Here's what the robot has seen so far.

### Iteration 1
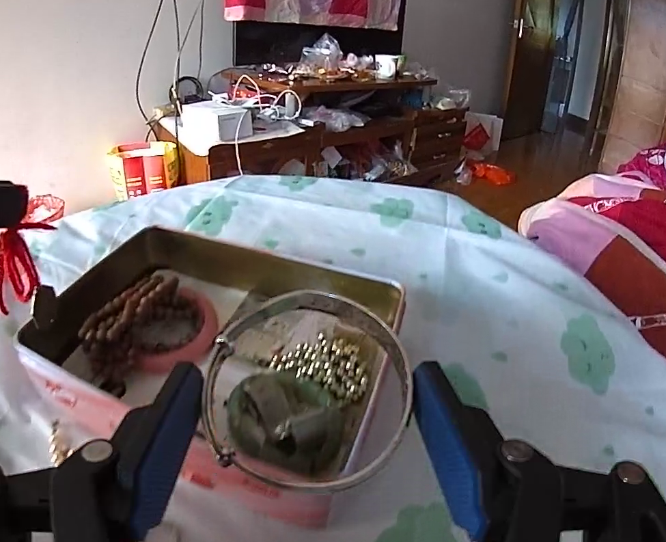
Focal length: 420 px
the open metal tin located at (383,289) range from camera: 10 inches
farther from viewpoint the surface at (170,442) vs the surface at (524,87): The surface at (524,87)
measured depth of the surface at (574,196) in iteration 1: 34 inches

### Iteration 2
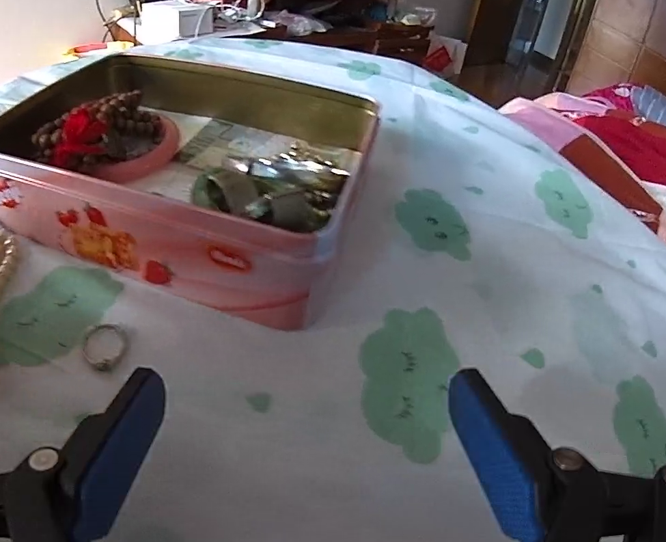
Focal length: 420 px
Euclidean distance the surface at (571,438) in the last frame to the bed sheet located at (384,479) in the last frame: 3 inches
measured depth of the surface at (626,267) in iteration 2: 9 inches
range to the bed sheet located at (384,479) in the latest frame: 5 inches
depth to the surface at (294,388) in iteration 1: 8 inches
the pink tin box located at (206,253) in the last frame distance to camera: 6 inches
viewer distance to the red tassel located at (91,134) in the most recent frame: 7 inches
